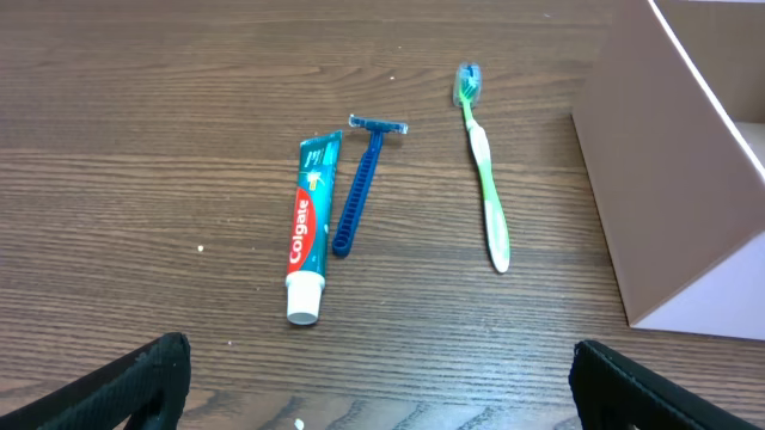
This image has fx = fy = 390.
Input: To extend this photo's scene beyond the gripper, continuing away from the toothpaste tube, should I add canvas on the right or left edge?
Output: Right
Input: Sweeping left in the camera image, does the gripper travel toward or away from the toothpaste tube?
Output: Toward
